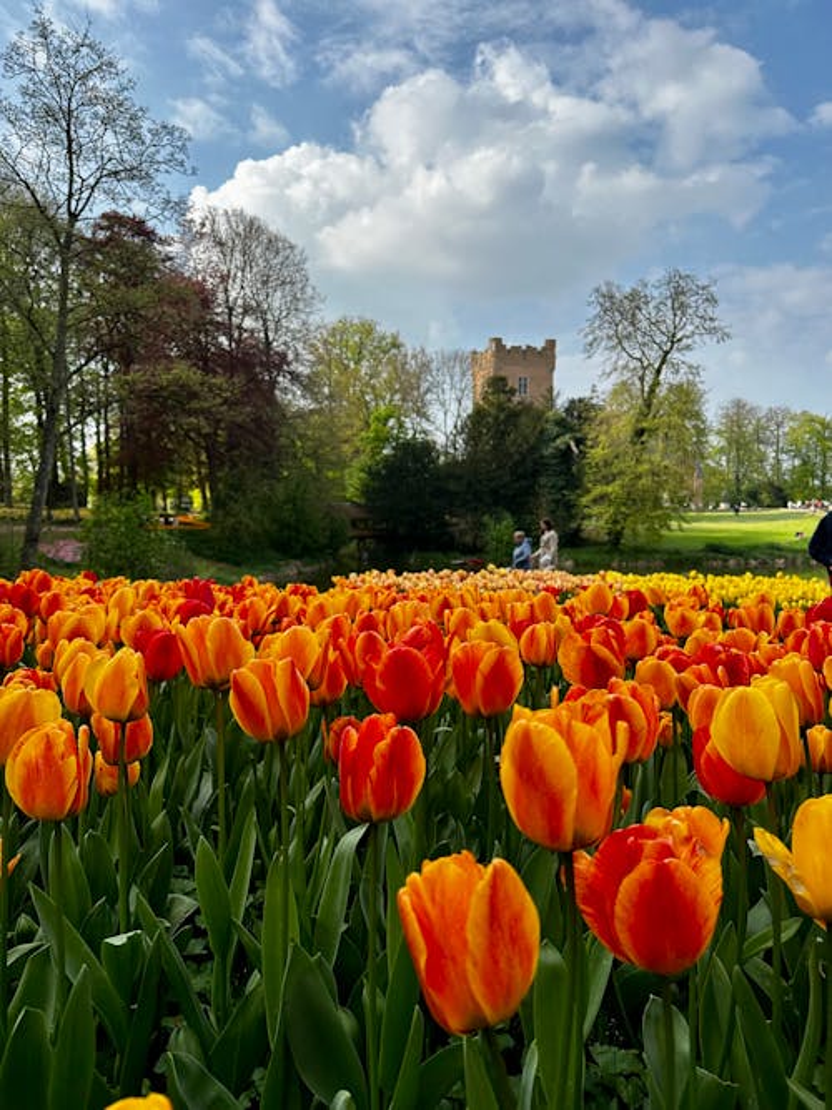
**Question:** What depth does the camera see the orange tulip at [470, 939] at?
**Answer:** 0.49 m

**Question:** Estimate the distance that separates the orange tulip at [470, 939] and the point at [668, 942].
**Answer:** 0.08 m

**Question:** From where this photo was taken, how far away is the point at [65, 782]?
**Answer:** 0.55 m

